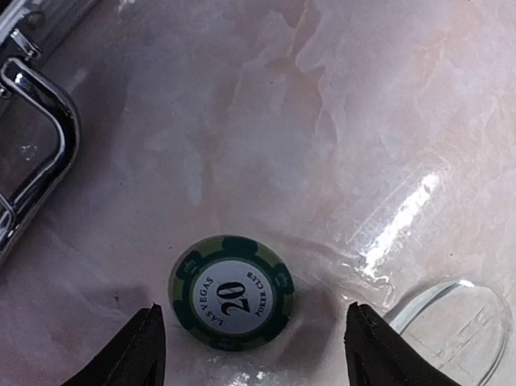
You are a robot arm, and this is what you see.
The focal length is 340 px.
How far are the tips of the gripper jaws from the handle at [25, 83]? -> Measured at the fingertips, my distance to the handle at [25, 83] is 0.100 metres.
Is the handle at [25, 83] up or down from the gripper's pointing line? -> In the gripper's own frame, the vertical direction toward the handle at [25, 83] is up.
